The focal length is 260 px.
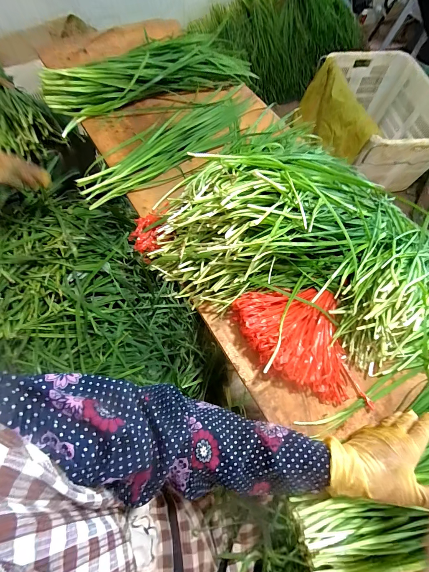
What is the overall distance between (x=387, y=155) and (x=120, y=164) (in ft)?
3.766

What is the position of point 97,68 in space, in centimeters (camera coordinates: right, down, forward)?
(-27.3, -50.7, 60.7)

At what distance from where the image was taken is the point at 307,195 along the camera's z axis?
445 millimetres

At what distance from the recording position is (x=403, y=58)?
55.84 inches

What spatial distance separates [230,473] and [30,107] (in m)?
0.921

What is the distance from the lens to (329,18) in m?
1.781

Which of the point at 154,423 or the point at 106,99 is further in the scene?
the point at 106,99

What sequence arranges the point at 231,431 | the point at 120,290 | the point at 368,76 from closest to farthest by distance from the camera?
the point at 231,431, the point at 120,290, the point at 368,76

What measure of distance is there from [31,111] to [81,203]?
9.59 inches

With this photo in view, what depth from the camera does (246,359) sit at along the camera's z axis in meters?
0.436

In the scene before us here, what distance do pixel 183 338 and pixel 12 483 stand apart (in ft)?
2.240

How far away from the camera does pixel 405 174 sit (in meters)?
1.333

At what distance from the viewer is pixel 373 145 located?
43.54 inches

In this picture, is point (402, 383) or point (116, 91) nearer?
point (402, 383)

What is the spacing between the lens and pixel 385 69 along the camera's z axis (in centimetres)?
148.6

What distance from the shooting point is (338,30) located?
6.121 feet

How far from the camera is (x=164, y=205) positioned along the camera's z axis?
524mm

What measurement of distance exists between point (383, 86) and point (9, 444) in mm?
2203

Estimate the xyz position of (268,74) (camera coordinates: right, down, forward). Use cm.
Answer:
(34.8, -135.3, 166.7)

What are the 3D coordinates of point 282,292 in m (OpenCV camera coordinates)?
(0.117, 0.012, 0.447)

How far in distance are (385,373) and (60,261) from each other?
69.3 centimetres

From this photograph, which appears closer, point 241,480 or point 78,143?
point 241,480

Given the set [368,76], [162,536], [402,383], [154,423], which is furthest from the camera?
[368,76]
